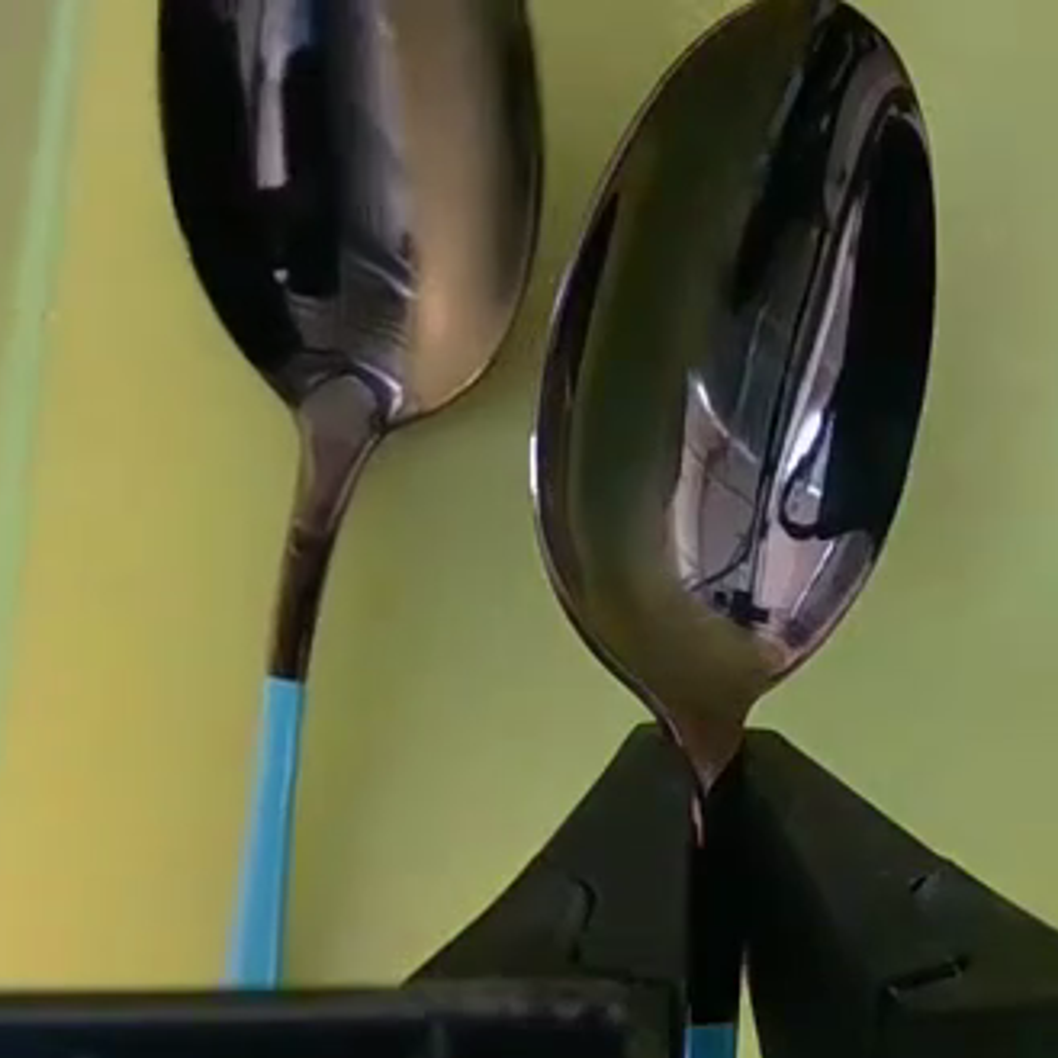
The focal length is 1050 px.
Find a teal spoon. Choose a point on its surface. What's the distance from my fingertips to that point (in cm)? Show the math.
Where the fingertips would meet: at (710, 770), depth ≈ 11.0 cm
Teal spoon: at (741, 384), depth ≈ 9.1 cm
Ahead = object depth - fingertip depth = 9.1 - 11.0 = -1.9 cm
Right of the fingertips ≈ 0.1 cm
Down from the fingertips ≈ -3.7 cm
Distance = √(ahead² + right² + down²) = √((-1.9)² + 0.1² + (-3.7)²) = 4.2 cm
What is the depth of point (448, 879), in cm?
12.4
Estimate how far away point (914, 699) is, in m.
0.118
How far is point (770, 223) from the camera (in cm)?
8.8
